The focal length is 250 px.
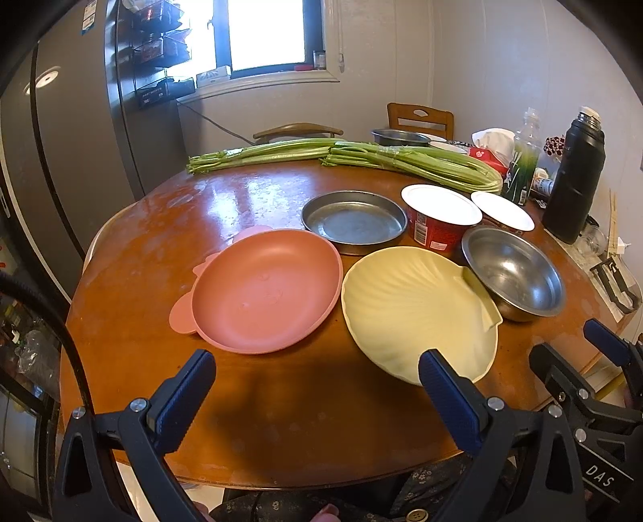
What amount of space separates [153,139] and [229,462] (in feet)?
3.910

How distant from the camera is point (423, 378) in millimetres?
100

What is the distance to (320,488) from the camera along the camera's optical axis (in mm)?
115

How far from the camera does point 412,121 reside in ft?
3.610

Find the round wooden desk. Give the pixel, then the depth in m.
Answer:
[257, 200], 0.390 m

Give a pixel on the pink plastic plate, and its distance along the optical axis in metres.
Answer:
[265,288], 0.233 metres

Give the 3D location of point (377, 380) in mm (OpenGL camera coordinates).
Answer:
(44, -76, -170)

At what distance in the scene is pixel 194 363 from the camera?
8.9 cm

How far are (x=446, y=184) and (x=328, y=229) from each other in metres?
0.307

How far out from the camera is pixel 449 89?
943 millimetres

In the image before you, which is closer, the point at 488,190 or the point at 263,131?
the point at 488,190

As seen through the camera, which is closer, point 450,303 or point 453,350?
point 453,350

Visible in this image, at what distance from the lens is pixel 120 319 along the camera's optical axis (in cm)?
21.2

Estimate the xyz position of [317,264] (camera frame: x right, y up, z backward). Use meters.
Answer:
(-0.002, 0.015, -0.244)

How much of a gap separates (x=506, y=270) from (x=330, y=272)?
0.226 m

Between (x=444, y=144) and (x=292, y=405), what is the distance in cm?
71.4

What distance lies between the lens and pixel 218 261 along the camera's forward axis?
236mm

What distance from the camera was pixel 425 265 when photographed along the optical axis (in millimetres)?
236

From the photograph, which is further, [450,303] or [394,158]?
[394,158]
